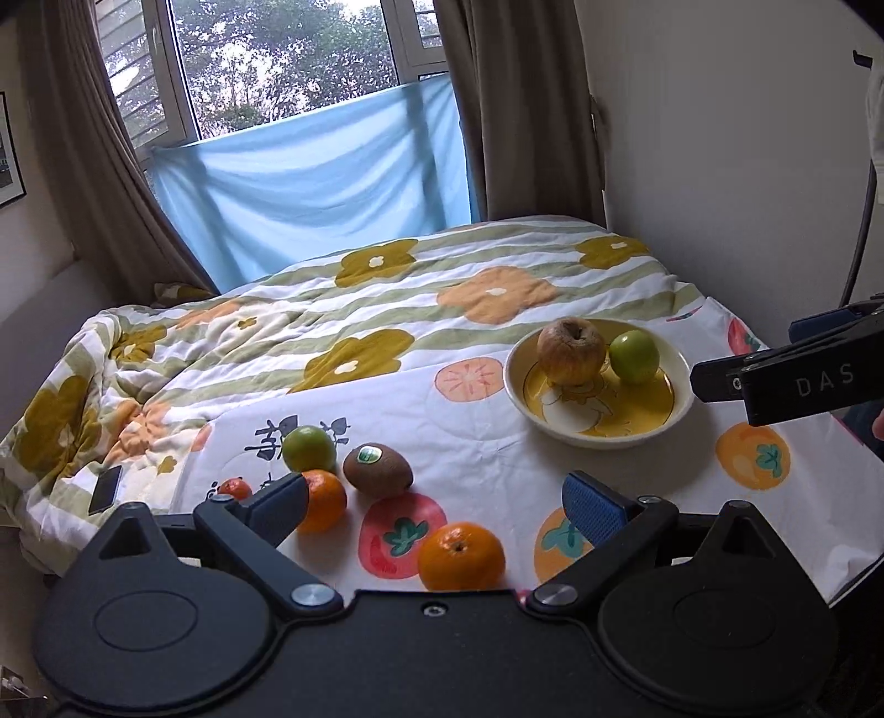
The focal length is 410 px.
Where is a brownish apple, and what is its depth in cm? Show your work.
Location: (571, 351)
Endpoints: (567, 317), (575, 386)
Size in the image = √((575 − 567)² + (386 − 317)²) = 69 px
Actual size ≈ 7.0 cm
Depth = focal length × actual size ÷ size in the image = 410 × 7.0 ÷ 69 = 41.6 cm
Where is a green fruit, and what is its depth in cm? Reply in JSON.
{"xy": [634, 357], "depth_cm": 37.8}
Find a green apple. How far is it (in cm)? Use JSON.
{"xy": [308, 448], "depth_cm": 37.2}
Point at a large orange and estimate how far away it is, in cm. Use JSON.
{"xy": [460, 557], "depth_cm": 25.2}
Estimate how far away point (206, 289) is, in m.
1.563
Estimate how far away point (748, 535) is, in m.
0.072
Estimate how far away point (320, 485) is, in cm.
33.0
